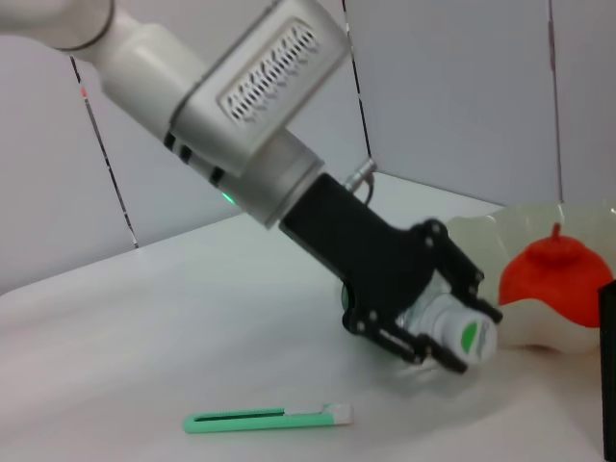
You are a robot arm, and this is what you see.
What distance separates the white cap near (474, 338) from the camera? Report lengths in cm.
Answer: 35.5
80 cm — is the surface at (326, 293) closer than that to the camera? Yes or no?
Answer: yes
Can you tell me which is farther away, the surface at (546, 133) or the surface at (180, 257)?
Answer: surface at (180, 257)
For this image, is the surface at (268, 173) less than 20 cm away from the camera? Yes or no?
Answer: no
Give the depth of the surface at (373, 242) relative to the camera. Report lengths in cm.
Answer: 36.8
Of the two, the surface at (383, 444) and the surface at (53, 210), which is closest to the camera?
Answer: surface at (383, 444)
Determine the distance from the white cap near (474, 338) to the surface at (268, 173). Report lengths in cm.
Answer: 16.1
